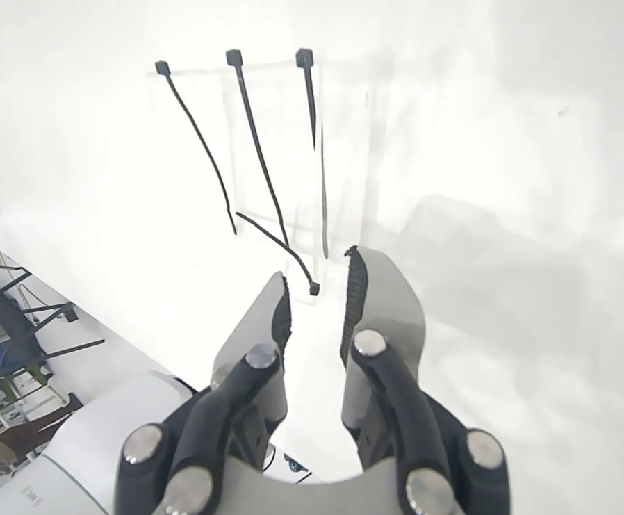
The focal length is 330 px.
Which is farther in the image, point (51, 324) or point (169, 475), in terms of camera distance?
point (51, 324)

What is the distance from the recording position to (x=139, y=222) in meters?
0.276

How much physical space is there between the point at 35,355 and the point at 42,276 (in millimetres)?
2391

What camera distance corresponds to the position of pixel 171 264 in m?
0.271

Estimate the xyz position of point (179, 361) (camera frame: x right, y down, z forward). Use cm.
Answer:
(-13.6, 11.0, 32.4)

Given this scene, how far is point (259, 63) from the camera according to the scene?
163 millimetres

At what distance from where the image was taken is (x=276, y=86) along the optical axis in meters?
0.162

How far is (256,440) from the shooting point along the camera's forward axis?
0.074 meters

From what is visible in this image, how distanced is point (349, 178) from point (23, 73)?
1.083 feet

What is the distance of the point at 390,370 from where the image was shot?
0.069m

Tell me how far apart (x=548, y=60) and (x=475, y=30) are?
2.6 centimetres

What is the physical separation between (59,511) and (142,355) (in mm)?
2034

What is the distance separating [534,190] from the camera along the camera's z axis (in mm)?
118

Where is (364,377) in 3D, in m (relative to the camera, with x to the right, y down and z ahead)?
(0.013, 0.028, 0.071)

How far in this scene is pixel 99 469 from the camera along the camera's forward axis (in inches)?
17.76

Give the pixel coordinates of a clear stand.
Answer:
[345, 136]

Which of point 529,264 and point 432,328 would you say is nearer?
point 529,264
